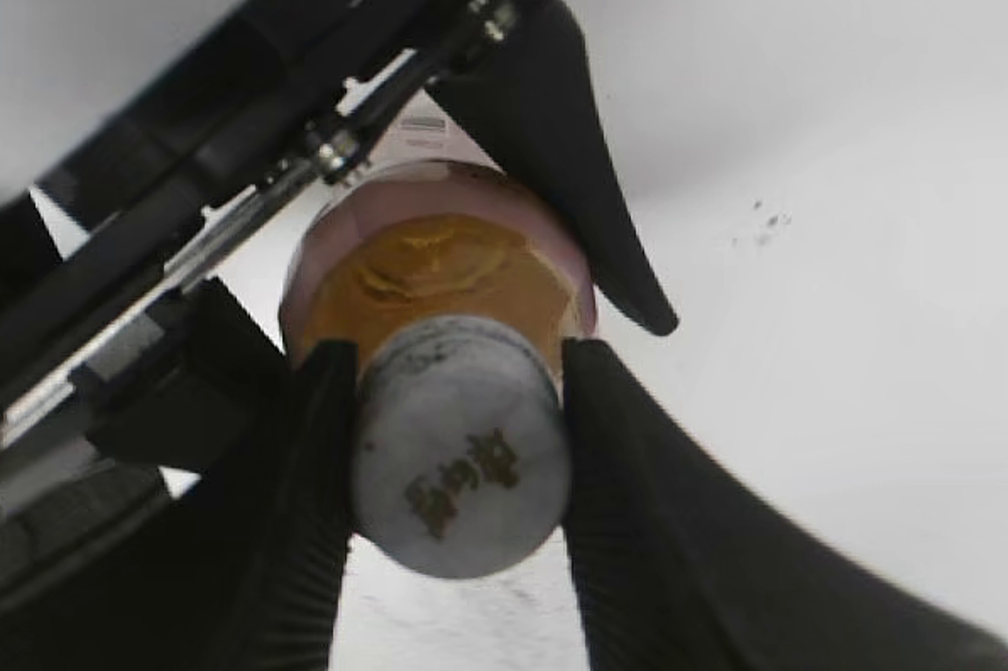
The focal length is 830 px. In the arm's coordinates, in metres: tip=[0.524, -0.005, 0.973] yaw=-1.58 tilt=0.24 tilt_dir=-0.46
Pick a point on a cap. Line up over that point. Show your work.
Cap: at (462, 448)
Spot straight below the gripper: (462, 407)
Gap right in the image ≈ -0.002 m
Gap up in the image ≈ 0.004 m
Image right, in the arm's axes = (cos(yaw), sin(yaw)) = (cos(-1.58), sin(-1.58)) = (-0.009, -1.000)
Image up, in the arm's axes = (-sin(yaw), cos(yaw)) = (1.000, -0.009)
Move = gap right × image right + gap up × image up = -0.002 × (-0.009, -1.000) + 0.004 × (1.000, -0.009) = (0.004, 0.002) m
New position = tip + move = (0.524, -0.005) + (0.004, 0.002) = (0.528, -0.003) m
Distance to move = √(0.004² + 0.002²) = 0.004 m
Lined up to begin with (within 0.02 m)? 0.004 < 0.02, so yes
